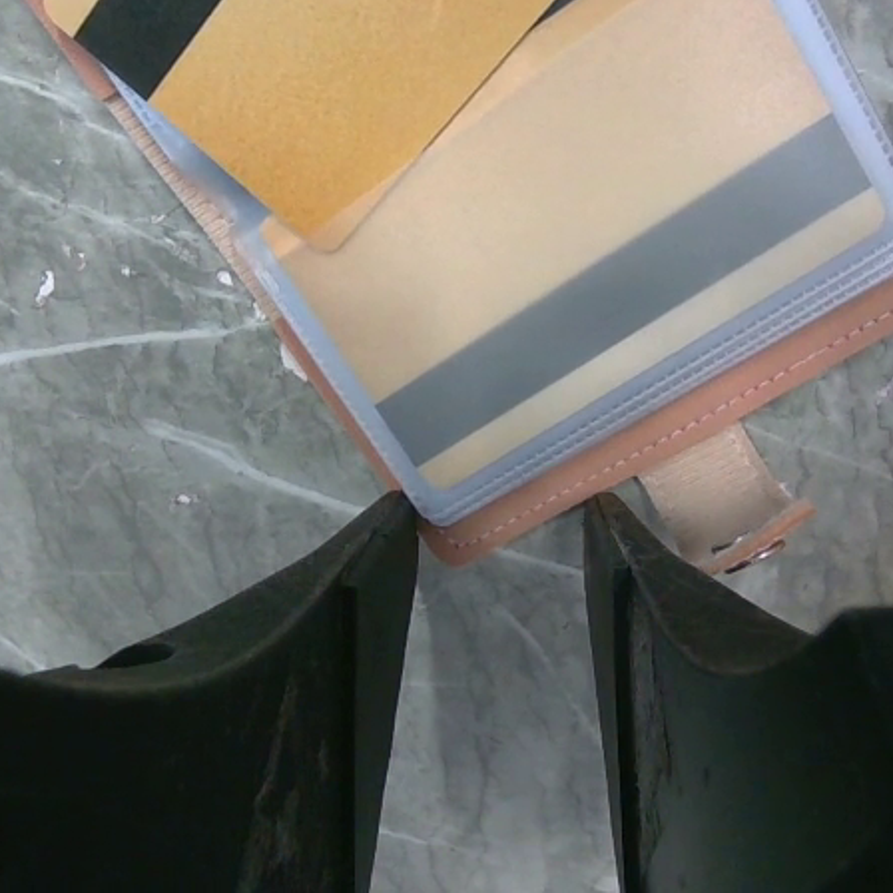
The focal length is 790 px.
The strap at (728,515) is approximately 0.022 metres in width.
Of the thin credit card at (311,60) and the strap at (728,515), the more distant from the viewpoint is the strap.
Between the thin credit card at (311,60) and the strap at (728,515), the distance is 0.108 metres.
